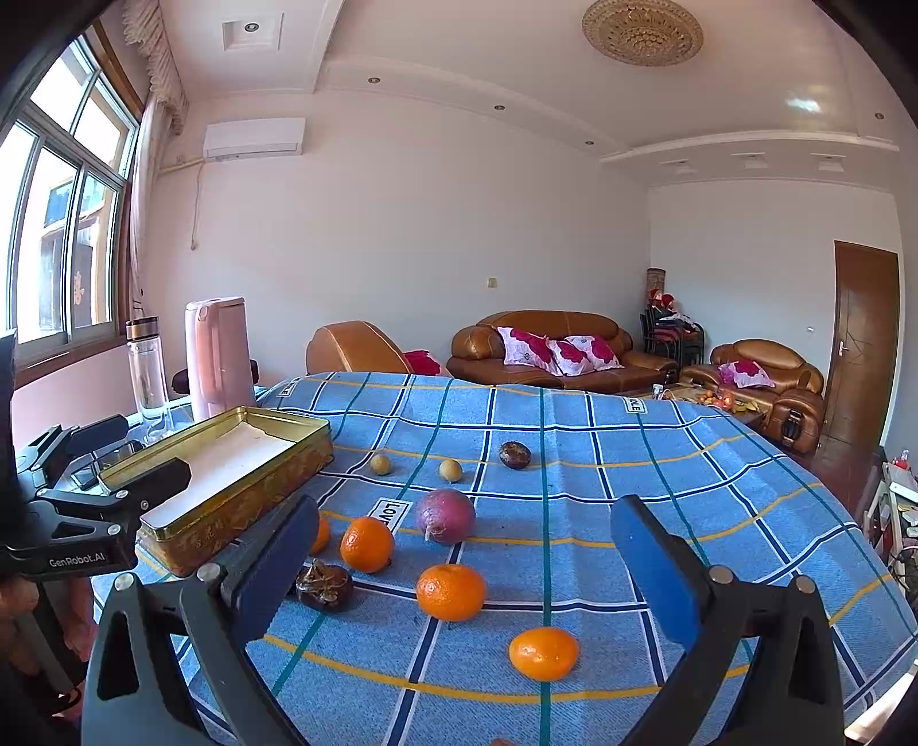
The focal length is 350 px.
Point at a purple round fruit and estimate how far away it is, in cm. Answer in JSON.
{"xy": [445, 515], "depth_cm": 27.8}
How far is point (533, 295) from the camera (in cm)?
330.8
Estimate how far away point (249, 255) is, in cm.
209.5
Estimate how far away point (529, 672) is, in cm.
15.4
